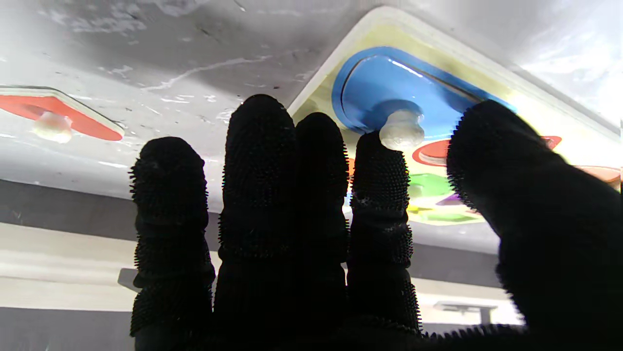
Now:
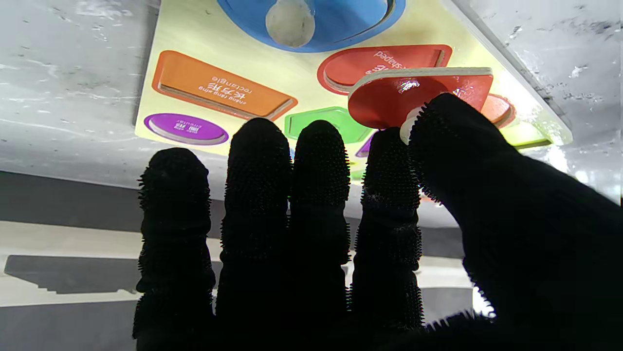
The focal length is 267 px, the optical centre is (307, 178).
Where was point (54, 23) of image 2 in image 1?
[197, 123]
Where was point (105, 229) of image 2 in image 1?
hidden
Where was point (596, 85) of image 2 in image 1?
out of view
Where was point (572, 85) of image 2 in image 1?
out of view
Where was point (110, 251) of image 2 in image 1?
hidden
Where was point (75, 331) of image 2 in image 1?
hidden
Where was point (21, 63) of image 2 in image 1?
hidden
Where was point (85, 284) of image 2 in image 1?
hidden
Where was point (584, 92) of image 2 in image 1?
out of view
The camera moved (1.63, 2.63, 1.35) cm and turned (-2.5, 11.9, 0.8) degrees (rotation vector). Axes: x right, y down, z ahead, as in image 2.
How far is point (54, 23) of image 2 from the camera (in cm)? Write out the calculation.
In image 1: (197, 123)
Lens distortion: small
Corrected for the turn = (197, 123) rotated by (2.5, -11.9, -0.8) degrees = (122, 105)
Shift in y = 105 - 23 = 82 px
Pixels from centre = 105 - 178 = -73 px
Depth = (focal length * move down - pixels from centre * move ahead) / shift = (267 * 2.63 - (-73) * 1.35) / 82 = (702.21 - (-98.55)) / 82 = 800.76 / 82 = 9.8 cm
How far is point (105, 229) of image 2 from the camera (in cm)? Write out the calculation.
In image 1: hidden, so can't triangulate
Estimated depth: about 37.5 cm
